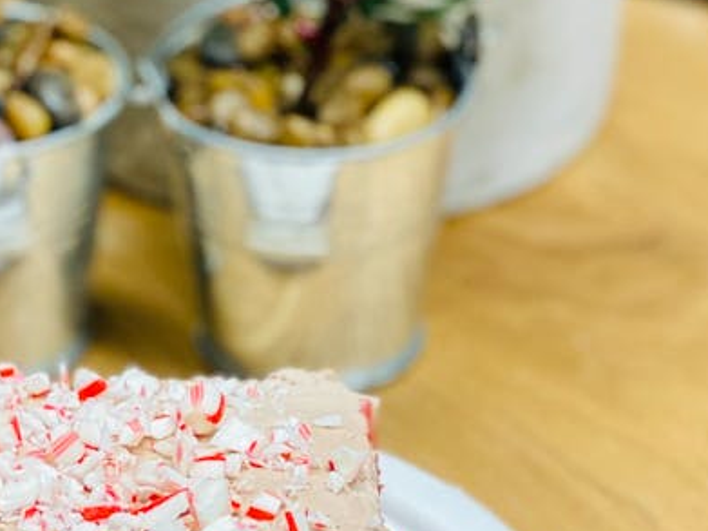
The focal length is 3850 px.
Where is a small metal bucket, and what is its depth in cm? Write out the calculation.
Pixel: (305, 238)
Endpoints: (158, 44), (399, 374)
Span in pixels = sqrt((399 - 158)**2 + (374 - 44)**2) = 409 px
Physical span ~ 8.7 cm
Depth = focal length * physical span / span in pixels = 3850 * 8.7 / 409 = 81.9 cm
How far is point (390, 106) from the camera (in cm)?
81.6
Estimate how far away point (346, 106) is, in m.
0.822
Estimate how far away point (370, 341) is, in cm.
83.5
